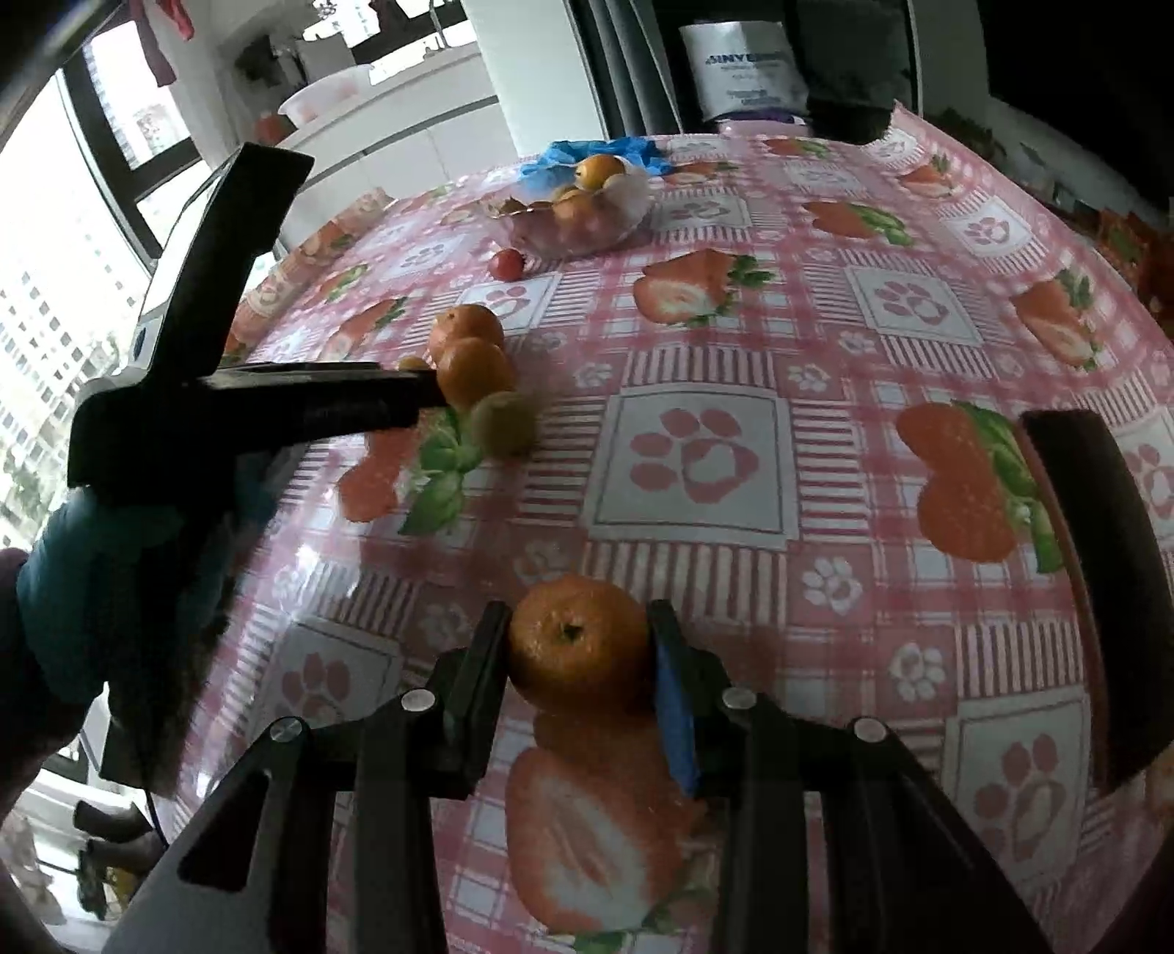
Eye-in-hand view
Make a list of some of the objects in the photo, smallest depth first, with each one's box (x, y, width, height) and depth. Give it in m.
green round fruit: [468, 391, 69, 68]; 0.174 m
clear plastic bowl: [475, 161, 178, 98]; 0.239 m
red cherry tomato: [488, 249, 37, 33]; 0.269 m
blue glove: [520, 137, 154, 41]; 0.387 m

